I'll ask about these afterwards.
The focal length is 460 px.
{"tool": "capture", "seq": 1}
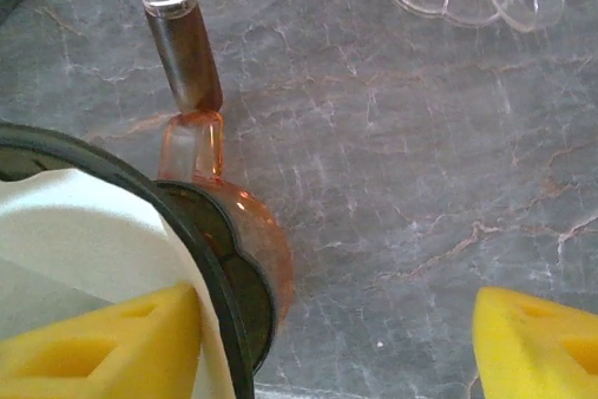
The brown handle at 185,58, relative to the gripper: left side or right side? Left
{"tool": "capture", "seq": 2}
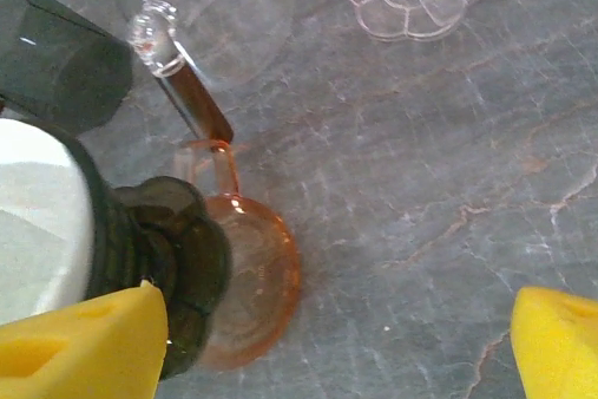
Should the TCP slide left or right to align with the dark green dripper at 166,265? Left
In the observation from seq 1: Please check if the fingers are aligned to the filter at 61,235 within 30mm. Nope
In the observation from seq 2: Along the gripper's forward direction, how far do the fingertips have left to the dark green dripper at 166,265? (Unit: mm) 86mm
